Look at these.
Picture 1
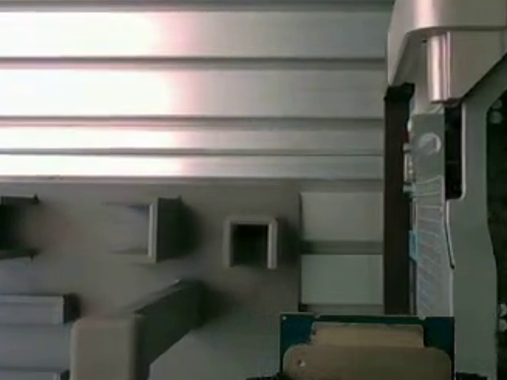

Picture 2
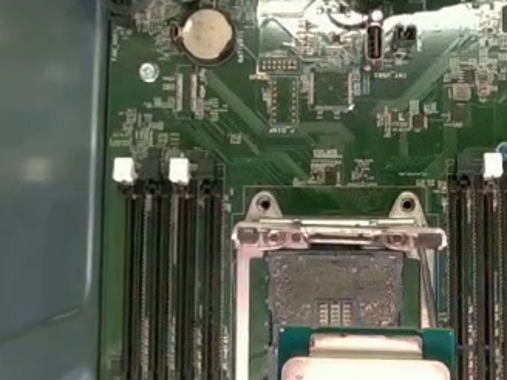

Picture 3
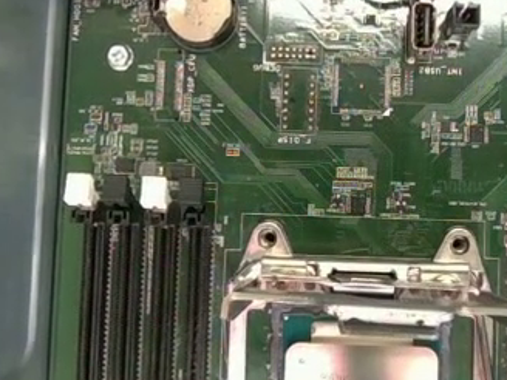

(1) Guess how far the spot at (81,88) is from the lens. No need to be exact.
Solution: approx. 7 in
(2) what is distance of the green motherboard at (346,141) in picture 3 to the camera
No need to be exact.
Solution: approx. 7 in
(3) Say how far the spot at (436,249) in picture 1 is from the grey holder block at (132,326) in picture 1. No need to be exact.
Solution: approx. 5 in
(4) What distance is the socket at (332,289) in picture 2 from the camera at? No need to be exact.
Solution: approx. 9 in
